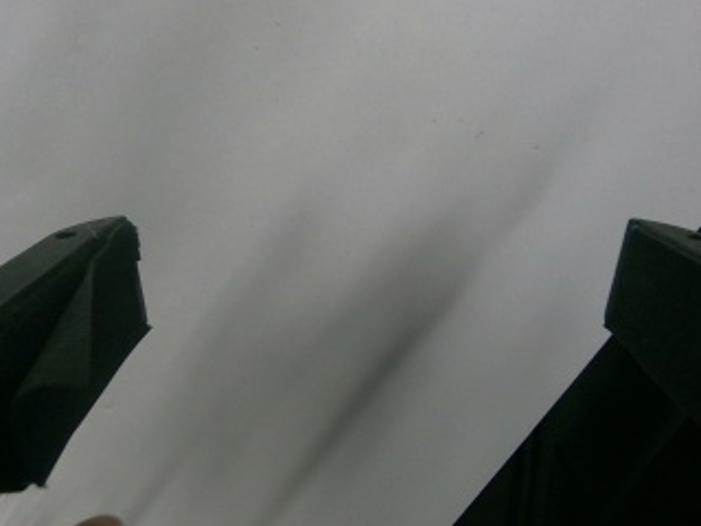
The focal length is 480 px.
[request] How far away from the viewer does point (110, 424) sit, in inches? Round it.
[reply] Roughly 6 inches from the viewpoint.
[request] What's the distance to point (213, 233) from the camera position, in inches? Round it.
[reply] Approximately 5 inches.
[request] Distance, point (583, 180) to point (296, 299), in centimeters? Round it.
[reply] About 9 centimeters, straight-line.
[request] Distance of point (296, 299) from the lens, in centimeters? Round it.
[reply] The camera is 14 centimeters from point (296, 299).
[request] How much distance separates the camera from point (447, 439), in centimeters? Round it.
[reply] Point (447, 439) sits about 15 centimeters away.
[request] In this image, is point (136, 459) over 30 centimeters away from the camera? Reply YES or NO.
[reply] NO.
